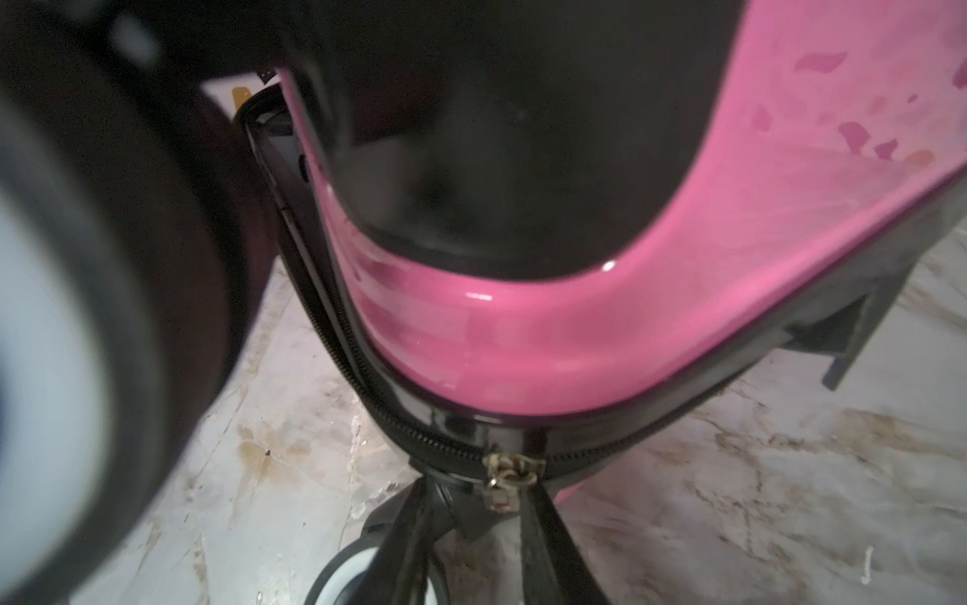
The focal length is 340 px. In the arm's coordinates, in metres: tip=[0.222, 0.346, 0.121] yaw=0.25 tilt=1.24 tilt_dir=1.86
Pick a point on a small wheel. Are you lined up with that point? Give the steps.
Small wheel: at (334, 587)
Going straight down, the gripper lands at: (497, 565)
Offset right in the image ≈ -0.070 m
Offset up in the image ≈ -0.011 m
Image right, in the arm's axes = (cos(yaw), sin(yaw)) = (cos(0.25), sin(0.25)) = (0.969, 0.247)
Image up, in the arm's axes = (-sin(yaw), cos(yaw)) = (-0.247, 0.969)
Move = offset right × image right + offset up × image up = -0.070 × (0.969, 0.247) + (-0.011) × (-0.247, 0.969) = (-0.065, -0.028) m
Goal = tip + move = (0.222, 0.346) + (-0.065, -0.028) = (0.157, 0.318) m
Distance to move = √((-0.065)² + (-0.028)²) = 0.071 m
Lined up (within 0.02 m)? 0.071 ≥ 0.02, so no
